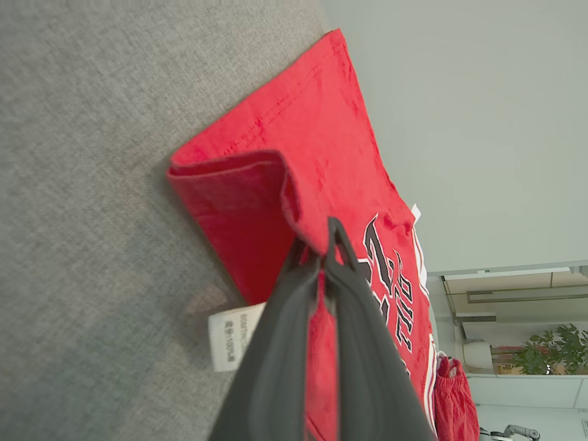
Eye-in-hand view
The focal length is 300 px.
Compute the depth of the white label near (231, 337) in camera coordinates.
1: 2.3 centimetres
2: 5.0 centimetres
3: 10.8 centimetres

3

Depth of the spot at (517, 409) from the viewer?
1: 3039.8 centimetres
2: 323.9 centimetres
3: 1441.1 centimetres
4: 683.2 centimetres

2

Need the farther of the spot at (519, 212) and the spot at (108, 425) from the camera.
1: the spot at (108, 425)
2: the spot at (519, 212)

2

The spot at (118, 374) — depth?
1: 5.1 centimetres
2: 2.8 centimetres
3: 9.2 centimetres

3

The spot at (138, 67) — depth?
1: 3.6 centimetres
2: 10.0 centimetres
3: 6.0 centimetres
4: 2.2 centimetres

2

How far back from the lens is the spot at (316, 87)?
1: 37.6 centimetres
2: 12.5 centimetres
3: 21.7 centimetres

3

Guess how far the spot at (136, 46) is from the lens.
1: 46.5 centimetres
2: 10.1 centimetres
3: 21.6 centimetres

2

